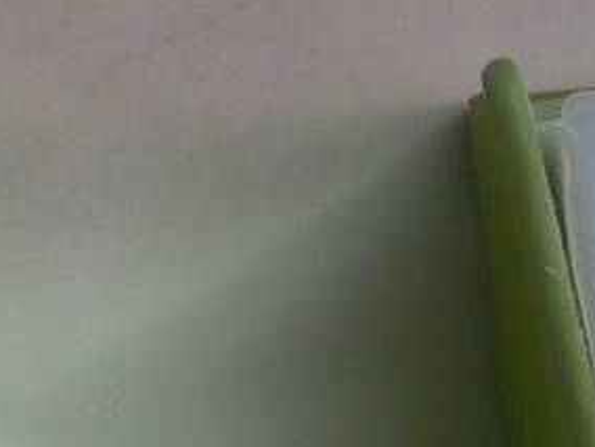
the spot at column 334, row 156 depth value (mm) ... 136
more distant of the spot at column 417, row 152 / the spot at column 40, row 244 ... spot at column 417, row 152
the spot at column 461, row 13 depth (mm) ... 145
